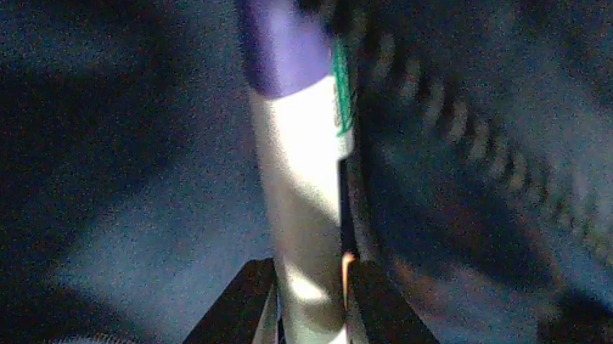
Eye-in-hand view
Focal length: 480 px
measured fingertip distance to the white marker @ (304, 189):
2.9 cm
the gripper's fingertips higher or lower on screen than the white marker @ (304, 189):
lower
